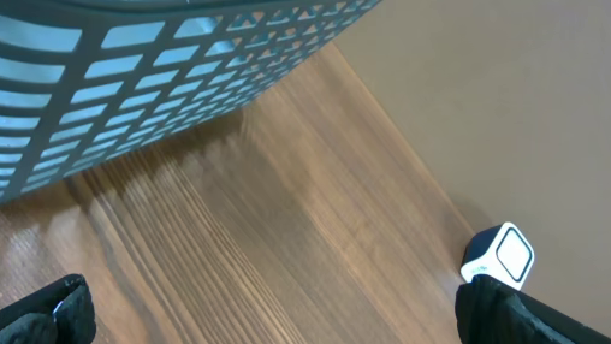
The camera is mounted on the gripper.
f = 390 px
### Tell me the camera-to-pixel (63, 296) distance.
~81 millimeters

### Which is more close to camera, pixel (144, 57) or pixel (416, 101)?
pixel (144, 57)

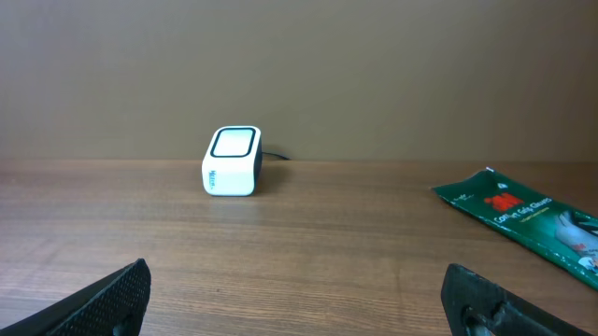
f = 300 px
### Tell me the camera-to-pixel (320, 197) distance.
~508 millimeters

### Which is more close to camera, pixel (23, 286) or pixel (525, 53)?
pixel (23, 286)

